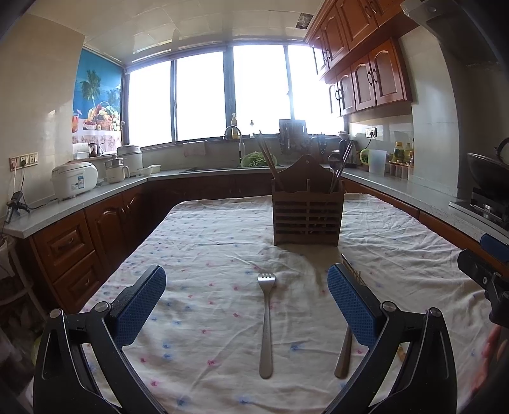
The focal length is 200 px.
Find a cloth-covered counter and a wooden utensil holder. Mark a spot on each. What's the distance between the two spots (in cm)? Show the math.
Cloth-covered counter: pixel (197, 242), depth ≈ 43.7 cm
Wooden utensil holder: pixel (307, 220), depth ≈ 38.2 cm
Difference in the image plane ≈ 24.0 cm
Depth difference = 43.7 - 38.2 = 5.5 cm
Straight-line distance = sqrt(difference in the image plane^2 + depth difference^2) = sqrt(24.0^2 + 5.5^2) = 24.6 cm
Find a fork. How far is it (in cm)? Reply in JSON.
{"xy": [266, 324], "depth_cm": 20.9}
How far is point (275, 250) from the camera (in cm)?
38.5
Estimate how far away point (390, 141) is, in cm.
119.3
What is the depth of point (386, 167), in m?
1.09
